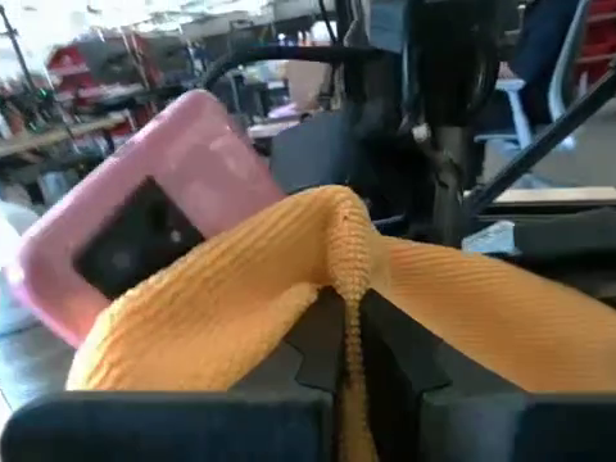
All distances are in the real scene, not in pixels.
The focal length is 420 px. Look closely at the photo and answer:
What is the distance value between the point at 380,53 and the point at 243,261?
5.10 inches

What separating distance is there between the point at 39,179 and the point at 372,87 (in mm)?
3822

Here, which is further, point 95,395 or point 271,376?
point 271,376

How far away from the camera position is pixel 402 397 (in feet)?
0.22

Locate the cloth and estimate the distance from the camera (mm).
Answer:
[345,257], 98 mm

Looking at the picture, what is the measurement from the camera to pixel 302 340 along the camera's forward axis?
2.89 inches

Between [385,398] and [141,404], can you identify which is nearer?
[141,404]

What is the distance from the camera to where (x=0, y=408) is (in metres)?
0.40

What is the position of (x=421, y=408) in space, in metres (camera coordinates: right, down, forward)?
(0.016, 0.025, 0.058)

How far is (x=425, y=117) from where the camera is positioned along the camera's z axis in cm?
19.1

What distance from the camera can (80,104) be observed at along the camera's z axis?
374.5 centimetres

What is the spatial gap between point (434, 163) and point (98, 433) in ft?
0.64

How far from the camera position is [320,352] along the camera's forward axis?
69 mm

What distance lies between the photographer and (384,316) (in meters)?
0.09

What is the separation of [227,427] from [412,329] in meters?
0.05

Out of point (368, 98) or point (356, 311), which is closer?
point (356, 311)

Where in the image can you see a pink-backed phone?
(143, 225)

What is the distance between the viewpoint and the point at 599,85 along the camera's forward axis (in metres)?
0.48

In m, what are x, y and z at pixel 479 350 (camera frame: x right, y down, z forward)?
(0.043, 0.030, 0.103)
